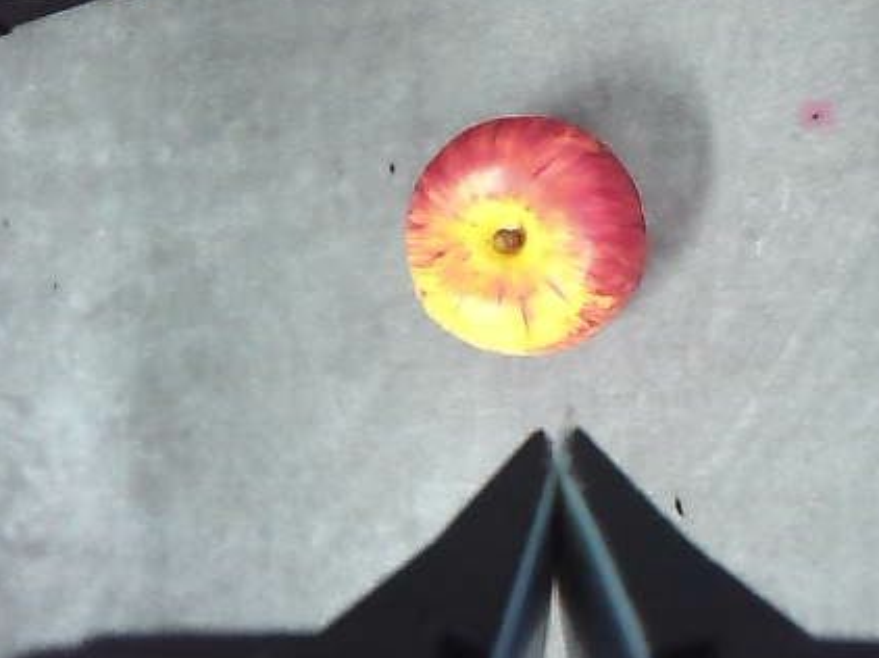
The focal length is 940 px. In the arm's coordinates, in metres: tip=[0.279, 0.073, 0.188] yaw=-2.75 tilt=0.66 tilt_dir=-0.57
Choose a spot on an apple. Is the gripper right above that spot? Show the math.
Apple: pixel (525, 217)
Going straight down, the gripper lands at: (788, 438)
Gap right in the picture ≈ -0.063 m
Gap up in the picture ≈ 0.063 m
Picture right, in the arm's axes = (cos(yaw), sin(yaw)) = (cos(-2.75), sin(-2.75)) = (-0.924, -0.382)
Picture up, in the arm's axes = (-sin(yaw), cos(yaw)) = (0.382, -0.924)
Move = gap right × picture right + gap up × picture up = -0.063 × (-0.924, -0.382) + 0.063 × (0.382, -0.924) = (0.082, -0.034) m
Goal = tip + move = (0.279, 0.073) + (0.082, -0.034) = (0.361, 0.039) m
Distance to move = √(0.082² + (-0.034)²) = 0.089 m
Lined up (within 0.02 m)? 0.089 ≥ 0.02, so no
